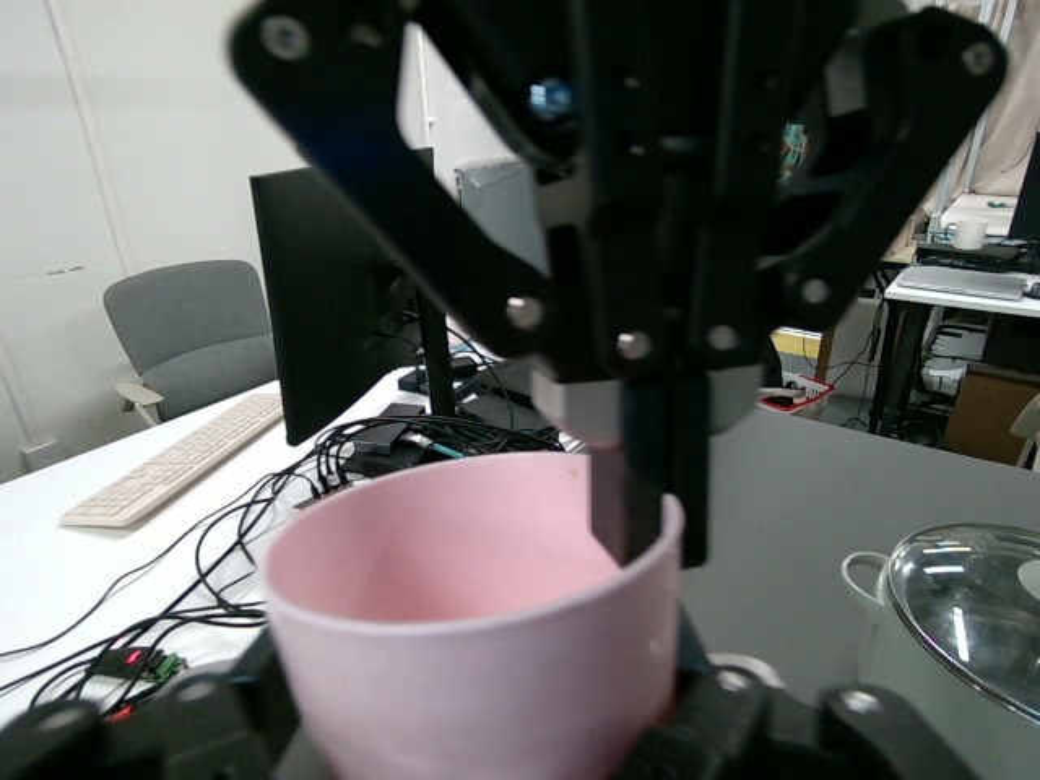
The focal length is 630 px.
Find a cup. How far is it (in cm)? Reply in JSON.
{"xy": [460, 632], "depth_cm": 8.5}
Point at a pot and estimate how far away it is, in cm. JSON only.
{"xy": [951, 642], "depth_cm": 46.3}
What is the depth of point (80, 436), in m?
2.037
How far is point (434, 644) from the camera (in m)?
0.084
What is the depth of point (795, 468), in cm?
95.6
